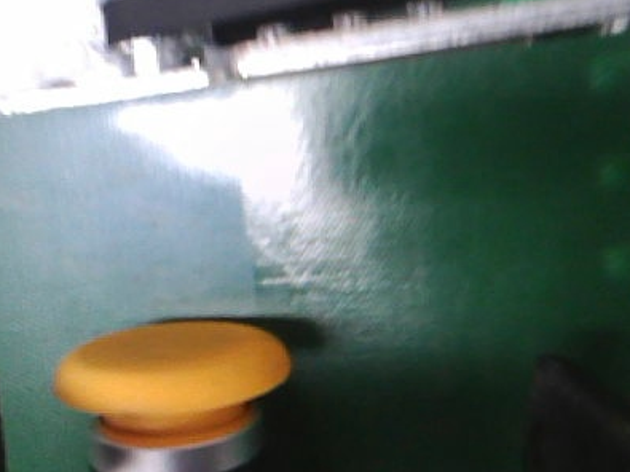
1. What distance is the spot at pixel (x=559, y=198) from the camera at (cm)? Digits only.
14.2
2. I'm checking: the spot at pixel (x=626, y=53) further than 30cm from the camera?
no
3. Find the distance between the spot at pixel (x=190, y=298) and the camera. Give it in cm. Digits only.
15.2
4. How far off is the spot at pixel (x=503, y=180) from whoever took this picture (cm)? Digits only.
14.3
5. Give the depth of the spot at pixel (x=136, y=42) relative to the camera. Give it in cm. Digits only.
15.9
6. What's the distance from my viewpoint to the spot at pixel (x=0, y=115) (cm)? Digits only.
15.5
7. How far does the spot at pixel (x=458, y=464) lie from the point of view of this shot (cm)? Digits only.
14.7
